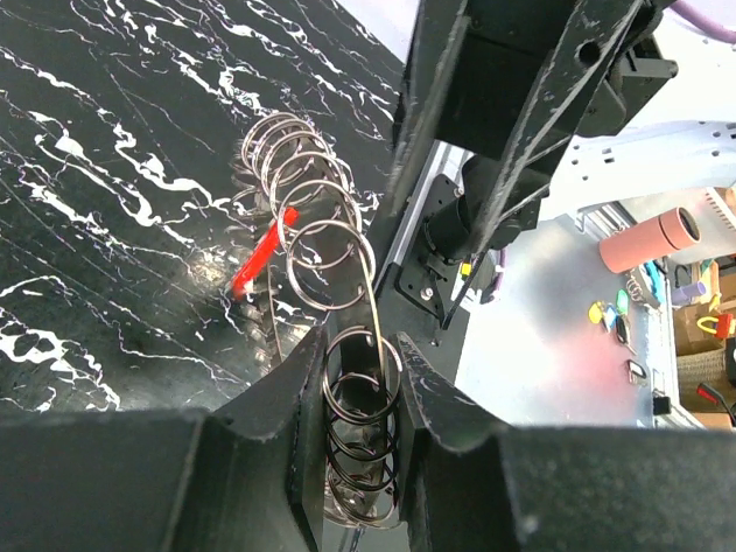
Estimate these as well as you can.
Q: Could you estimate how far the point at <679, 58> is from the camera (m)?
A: 0.297 m
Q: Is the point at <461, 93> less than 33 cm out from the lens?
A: yes
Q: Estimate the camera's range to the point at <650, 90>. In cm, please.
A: 28.5 cm
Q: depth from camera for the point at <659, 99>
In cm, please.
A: 31.1 cm
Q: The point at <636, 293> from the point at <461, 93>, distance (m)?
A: 0.744 m
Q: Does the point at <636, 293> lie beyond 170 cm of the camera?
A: no
